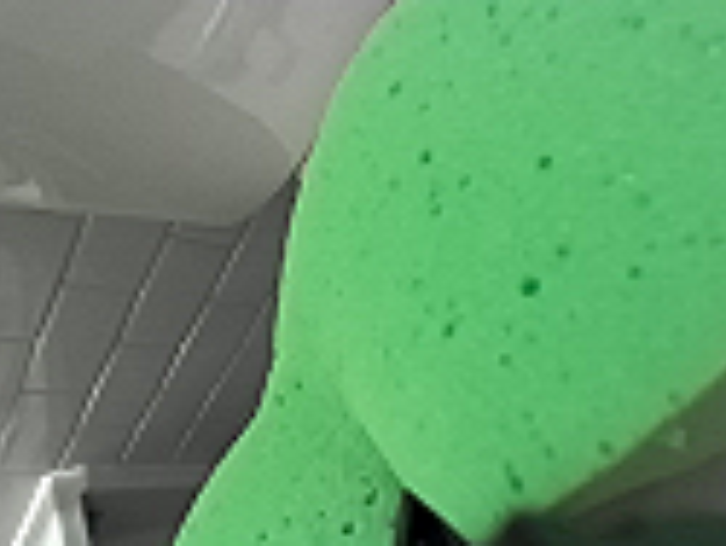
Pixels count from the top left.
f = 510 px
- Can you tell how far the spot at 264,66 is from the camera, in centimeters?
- It's about 24.6 centimeters away.
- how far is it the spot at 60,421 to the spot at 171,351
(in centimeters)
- About 16.2 centimeters, straight-line.
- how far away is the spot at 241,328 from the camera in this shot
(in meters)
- 0.673 meters from the camera.
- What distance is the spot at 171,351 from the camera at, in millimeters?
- It's 642 millimeters away.
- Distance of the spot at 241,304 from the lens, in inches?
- I'd estimate 25.4 inches.
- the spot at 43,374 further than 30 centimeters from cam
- Yes.
